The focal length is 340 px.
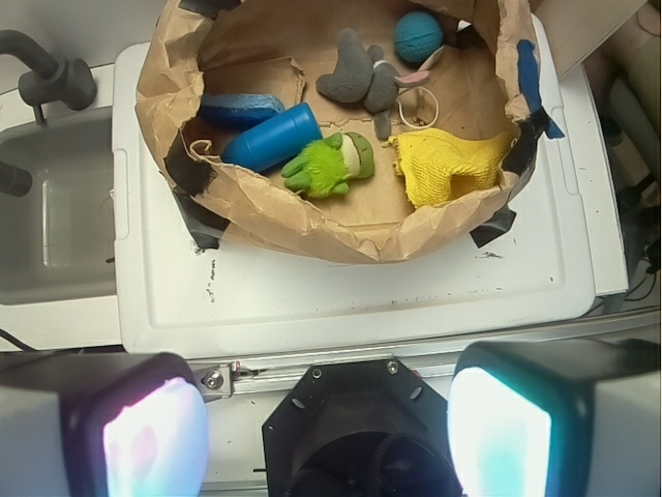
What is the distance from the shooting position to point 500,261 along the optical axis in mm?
276

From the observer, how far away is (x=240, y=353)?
27.8 cm

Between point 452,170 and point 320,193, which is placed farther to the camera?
point 320,193

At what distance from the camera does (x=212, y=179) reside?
0.168 m

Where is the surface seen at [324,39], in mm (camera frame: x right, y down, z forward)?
(9, -188, 292)

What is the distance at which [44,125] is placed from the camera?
12.91 inches

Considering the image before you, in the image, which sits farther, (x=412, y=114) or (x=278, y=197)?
(x=412, y=114)

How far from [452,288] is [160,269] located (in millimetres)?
243

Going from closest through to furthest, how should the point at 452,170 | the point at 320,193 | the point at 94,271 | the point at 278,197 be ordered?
the point at 278,197, the point at 452,170, the point at 320,193, the point at 94,271

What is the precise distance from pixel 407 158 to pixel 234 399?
0.236 meters

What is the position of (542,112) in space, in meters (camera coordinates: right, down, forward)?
(0.119, -0.074, 0.170)

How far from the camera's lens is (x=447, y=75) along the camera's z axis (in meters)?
0.283

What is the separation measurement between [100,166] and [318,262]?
28.7 cm

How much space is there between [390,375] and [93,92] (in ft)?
1.262

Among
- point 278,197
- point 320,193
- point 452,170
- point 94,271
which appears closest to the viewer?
point 278,197

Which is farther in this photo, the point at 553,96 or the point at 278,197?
the point at 553,96

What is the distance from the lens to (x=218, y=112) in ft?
0.882

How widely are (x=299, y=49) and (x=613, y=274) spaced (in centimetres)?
33.7

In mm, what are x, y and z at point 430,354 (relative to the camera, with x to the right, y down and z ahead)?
(93, 81, 271)

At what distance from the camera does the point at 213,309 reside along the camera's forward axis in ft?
0.925

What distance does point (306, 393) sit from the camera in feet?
0.865

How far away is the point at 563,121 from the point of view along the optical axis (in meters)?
0.283

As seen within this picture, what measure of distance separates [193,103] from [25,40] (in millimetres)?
196
